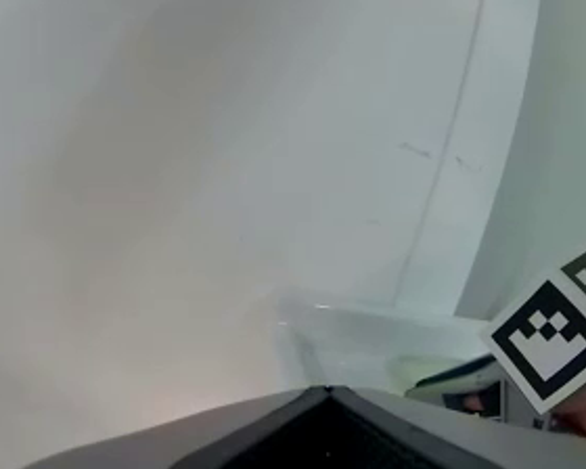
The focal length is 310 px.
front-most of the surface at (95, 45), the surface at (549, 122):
The surface at (95, 45).
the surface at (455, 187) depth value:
35.2 centimeters.
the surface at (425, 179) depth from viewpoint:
34.5 centimeters.
